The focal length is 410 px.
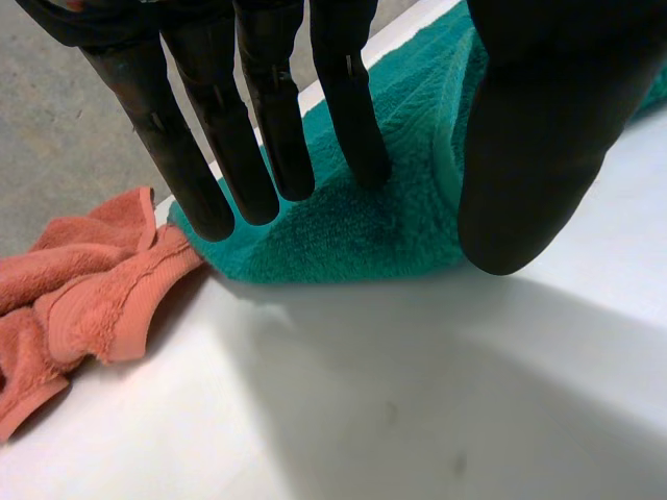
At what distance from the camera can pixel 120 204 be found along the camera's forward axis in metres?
0.367

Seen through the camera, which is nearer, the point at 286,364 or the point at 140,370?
the point at 286,364

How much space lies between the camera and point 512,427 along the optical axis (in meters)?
0.100

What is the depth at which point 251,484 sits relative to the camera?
0.418ft

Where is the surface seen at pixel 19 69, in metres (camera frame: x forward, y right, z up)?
(0.495, -0.384, 0.225)

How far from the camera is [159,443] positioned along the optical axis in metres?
0.165

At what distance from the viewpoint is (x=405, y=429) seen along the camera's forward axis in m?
0.112

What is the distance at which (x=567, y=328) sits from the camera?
0.370 ft

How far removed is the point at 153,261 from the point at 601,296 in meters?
0.210

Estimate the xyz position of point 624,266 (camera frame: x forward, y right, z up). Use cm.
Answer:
(12.0, 8.6, -0.4)

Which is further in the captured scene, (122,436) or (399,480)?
(122,436)

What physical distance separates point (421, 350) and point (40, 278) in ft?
0.841

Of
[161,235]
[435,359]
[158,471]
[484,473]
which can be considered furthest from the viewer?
[161,235]

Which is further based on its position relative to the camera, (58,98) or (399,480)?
(58,98)

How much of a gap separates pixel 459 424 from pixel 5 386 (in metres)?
0.260

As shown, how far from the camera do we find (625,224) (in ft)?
0.429

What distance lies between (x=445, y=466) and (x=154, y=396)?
14.4 centimetres

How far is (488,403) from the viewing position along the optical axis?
0.351 ft

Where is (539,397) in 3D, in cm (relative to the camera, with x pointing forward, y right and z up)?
(10.2, 5.1, -3.6)

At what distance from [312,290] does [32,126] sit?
525 mm

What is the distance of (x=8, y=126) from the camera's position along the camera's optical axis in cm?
50.2

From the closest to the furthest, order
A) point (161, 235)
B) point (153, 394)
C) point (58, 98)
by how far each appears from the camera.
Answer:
point (153, 394), point (161, 235), point (58, 98)

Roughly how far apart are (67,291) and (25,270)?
0.054 metres
